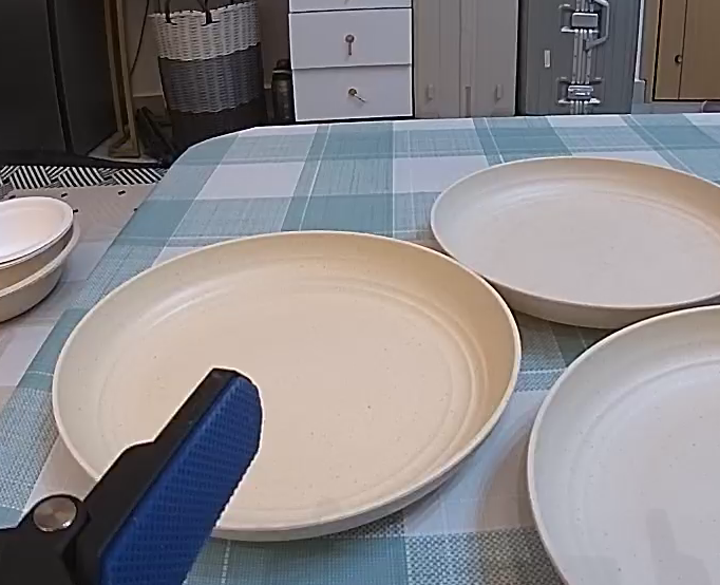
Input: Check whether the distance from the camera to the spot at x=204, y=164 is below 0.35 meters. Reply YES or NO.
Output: NO
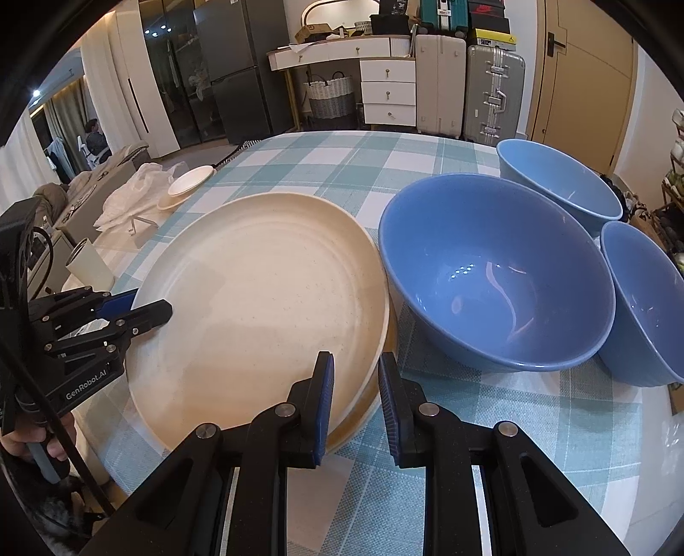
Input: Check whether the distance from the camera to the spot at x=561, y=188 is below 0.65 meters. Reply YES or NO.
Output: YES
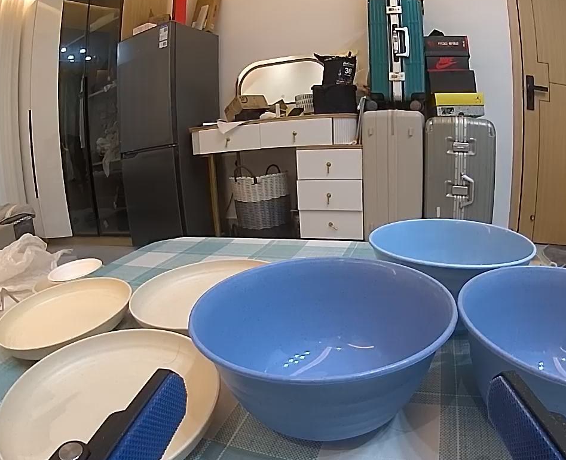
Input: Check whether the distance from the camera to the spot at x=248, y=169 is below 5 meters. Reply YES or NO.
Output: YES
